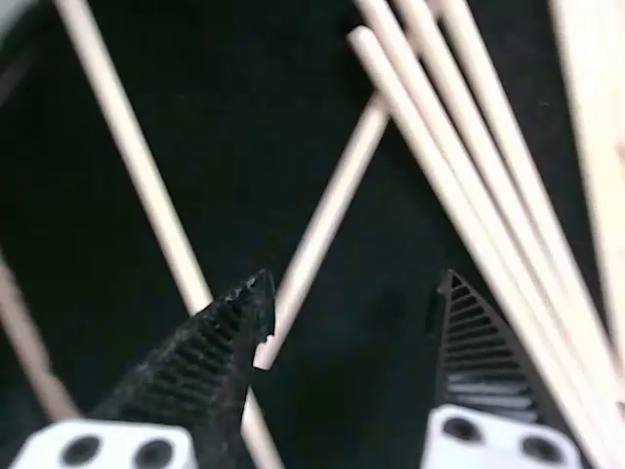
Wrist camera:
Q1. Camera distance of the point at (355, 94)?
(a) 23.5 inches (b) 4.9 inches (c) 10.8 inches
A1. b

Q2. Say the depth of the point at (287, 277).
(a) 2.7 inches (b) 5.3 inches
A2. b

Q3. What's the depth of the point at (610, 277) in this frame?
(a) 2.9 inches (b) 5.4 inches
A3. b

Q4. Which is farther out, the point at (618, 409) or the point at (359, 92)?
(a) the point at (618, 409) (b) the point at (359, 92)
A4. a

